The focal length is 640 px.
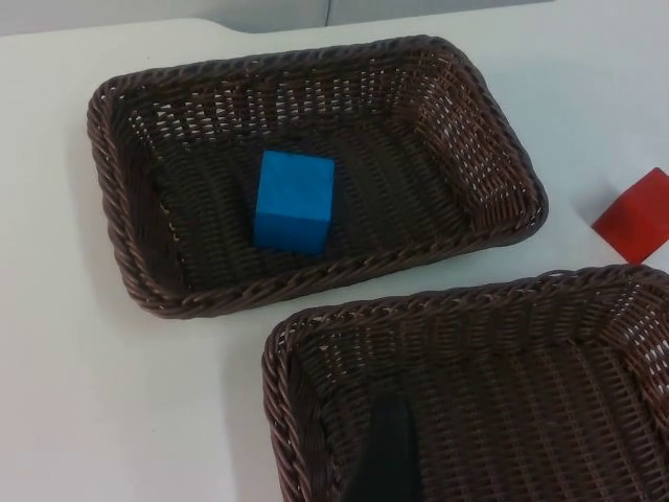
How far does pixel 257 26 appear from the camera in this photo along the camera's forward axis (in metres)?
0.622

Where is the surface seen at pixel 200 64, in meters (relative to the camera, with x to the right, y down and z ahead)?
(-0.100, -0.143, 0.464)

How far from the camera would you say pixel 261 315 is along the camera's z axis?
1.479ft

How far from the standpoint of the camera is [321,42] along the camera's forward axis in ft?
1.955

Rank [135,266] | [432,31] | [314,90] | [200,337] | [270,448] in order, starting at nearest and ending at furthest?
[135,266] < [270,448] < [200,337] < [314,90] < [432,31]

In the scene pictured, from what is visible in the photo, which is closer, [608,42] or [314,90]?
[314,90]

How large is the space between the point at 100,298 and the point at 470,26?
0.440 m

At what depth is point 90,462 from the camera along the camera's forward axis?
1.267 feet

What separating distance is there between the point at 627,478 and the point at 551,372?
3.17 inches

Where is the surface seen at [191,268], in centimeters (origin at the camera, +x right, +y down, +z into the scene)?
(-10.2, 0.4, 44.3)

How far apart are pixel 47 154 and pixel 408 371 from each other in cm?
31.5

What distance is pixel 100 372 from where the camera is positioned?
0.414 metres

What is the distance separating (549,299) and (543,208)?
0.067 metres

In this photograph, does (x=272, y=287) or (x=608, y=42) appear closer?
(x=272, y=287)

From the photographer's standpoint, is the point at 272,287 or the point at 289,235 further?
the point at 289,235

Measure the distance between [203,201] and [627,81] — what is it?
1.441 ft

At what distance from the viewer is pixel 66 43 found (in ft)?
1.798

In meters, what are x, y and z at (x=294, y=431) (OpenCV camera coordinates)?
(-0.024, 0.092, 0.350)

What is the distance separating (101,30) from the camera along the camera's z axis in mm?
562

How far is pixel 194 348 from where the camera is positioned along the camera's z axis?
1.416 feet

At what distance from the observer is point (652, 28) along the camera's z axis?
687mm

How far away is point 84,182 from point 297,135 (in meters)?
0.166

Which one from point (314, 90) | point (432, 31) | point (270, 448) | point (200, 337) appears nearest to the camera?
point (270, 448)
